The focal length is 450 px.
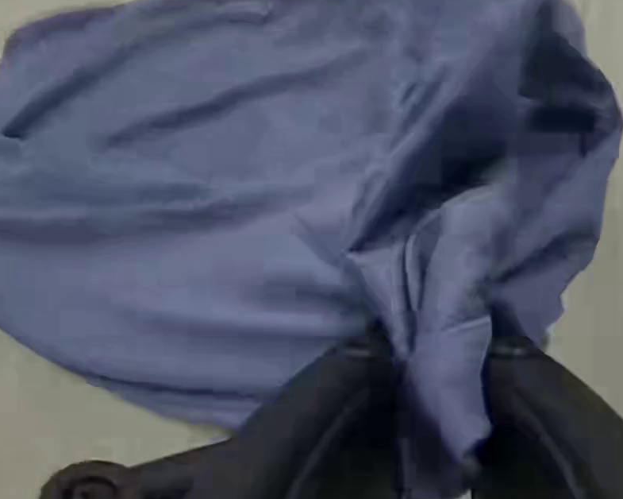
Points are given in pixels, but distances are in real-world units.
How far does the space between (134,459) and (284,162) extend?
0.161 meters

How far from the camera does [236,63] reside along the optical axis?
307 millimetres

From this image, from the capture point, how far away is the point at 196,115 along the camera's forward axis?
24.7 centimetres

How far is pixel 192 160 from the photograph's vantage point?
22.8 cm

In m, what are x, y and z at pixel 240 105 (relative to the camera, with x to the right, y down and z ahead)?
(-0.041, -0.076, 0.239)

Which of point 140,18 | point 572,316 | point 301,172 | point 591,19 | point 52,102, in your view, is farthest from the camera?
point 140,18

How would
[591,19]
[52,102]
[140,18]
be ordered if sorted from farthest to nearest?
[140,18] > [52,102] > [591,19]

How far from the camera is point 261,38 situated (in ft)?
1.030

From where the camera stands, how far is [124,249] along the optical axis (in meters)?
0.215

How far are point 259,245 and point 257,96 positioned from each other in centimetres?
9.7

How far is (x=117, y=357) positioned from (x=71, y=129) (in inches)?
6.70

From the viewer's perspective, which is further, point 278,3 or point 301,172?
point 278,3

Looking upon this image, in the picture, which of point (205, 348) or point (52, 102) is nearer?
point (205, 348)

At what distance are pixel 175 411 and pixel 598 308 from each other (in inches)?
7.04

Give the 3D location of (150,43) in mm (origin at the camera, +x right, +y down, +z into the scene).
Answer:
(-152, -168, 361)

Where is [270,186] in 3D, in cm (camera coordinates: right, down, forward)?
(-1.9, -2.7, 20.1)

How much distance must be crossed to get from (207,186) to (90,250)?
0.242ft

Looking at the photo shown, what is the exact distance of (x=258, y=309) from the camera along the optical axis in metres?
0.175

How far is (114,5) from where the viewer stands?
0.442 meters

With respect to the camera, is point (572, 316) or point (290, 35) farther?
point (290, 35)

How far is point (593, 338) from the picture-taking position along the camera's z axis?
0.162 m

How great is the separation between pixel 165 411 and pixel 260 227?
8.7 centimetres

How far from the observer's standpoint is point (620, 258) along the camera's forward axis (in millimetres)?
171
